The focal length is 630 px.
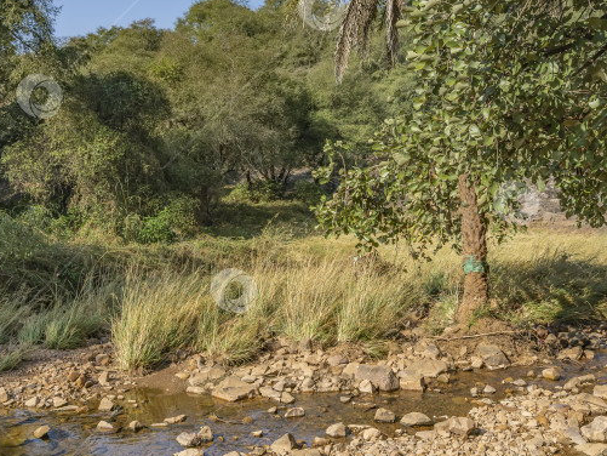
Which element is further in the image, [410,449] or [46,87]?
[46,87]

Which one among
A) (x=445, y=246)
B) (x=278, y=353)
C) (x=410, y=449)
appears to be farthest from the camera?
(x=445, y=246)

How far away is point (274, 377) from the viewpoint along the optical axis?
21.5 ft

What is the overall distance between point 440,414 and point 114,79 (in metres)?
14.4

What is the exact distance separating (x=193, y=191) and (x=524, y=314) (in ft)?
40.1

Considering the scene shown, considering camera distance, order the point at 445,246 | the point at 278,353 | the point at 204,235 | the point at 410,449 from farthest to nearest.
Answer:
the point at 204,235, the point at 445,246, the point at 278,353, the point at 410,449

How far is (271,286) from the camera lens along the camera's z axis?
27.3 feet

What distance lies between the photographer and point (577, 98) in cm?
405

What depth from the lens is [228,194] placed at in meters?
25.2

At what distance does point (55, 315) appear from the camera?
7.90m

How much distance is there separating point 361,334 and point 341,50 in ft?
18.4

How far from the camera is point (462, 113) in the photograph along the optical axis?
3.69 metres

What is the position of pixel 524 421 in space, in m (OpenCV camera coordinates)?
(1.76, 1.54, 5.11)

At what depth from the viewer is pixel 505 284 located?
8636 millimetres

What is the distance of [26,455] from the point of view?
4.79 meters

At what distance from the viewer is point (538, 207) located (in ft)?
56.2

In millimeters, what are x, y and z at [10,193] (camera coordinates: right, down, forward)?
(-8187, -968, 17695)

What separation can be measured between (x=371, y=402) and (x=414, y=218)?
6.73ft

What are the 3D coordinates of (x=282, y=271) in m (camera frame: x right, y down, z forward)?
(-0.31, 0.65, 9.63)

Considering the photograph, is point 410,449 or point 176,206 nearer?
point 410,449

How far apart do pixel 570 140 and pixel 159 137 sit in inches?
638

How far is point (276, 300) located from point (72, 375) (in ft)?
9.13

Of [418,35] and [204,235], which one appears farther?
[204,235]
